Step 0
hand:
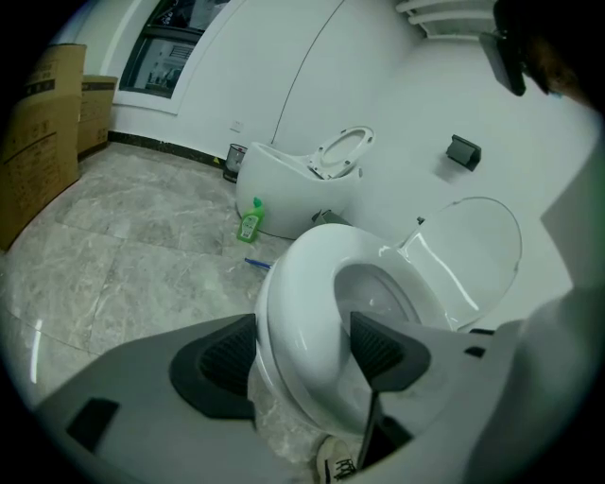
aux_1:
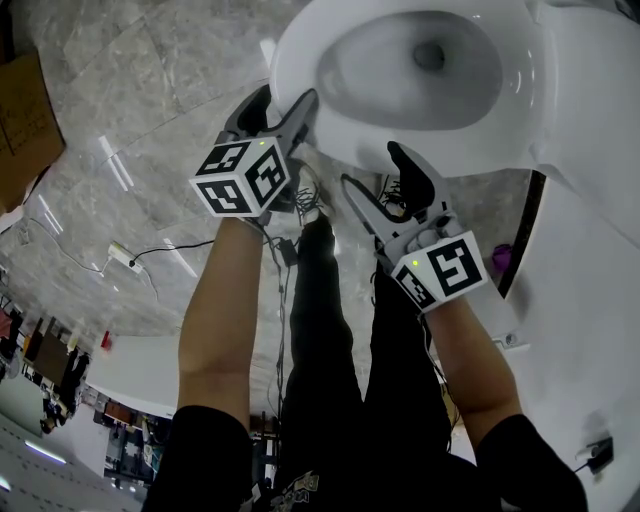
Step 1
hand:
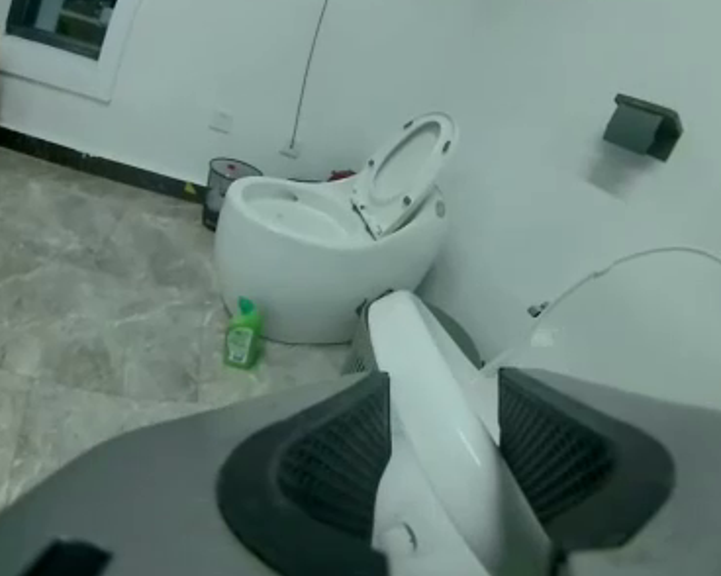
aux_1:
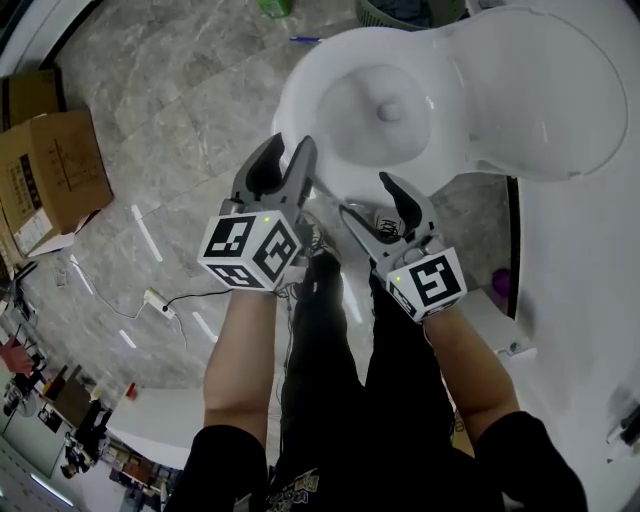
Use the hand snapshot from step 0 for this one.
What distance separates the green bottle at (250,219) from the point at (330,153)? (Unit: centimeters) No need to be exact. 66 cm.
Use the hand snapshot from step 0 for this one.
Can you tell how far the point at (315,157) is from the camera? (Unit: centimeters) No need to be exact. 87 cm.
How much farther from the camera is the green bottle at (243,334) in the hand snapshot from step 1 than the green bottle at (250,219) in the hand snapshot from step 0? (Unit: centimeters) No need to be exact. 17 cm.
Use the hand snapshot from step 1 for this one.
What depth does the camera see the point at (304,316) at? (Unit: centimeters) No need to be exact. 88 cm.
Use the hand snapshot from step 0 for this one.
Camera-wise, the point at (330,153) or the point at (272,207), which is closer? The point at (272,207).
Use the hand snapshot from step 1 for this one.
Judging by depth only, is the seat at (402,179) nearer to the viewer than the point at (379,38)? Yes.
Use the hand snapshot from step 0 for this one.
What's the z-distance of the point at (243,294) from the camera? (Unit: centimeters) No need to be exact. 49 cm.
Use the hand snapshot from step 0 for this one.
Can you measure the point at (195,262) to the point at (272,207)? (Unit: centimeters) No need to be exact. 42 cm.
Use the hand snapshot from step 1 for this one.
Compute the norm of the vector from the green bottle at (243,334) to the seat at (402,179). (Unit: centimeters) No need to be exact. 62 cm.
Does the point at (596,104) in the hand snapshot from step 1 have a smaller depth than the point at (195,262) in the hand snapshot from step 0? No.
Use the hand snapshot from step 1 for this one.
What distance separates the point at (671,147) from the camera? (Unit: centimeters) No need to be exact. 41 cm.
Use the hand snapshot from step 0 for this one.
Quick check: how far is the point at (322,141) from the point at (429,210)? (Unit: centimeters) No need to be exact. 116 cm.
